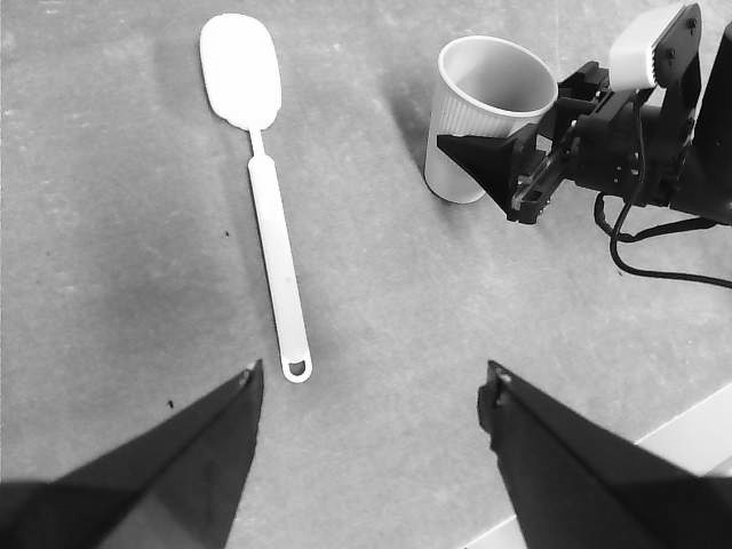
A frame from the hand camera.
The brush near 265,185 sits 382 millimeters from the camera.
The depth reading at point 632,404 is 422 millimeters.
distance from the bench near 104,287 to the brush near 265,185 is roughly 128 millimeters
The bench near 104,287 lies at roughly 330 millimeters from the camera.
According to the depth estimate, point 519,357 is 407 millimeters from the camera.
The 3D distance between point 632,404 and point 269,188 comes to 334 millimeters.
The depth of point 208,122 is 404 millimeters.
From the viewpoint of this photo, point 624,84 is 280 millimeters away.
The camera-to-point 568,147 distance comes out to 335 millimeters.
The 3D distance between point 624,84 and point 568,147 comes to 59 millimeters.
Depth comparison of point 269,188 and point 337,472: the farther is point 269,188.
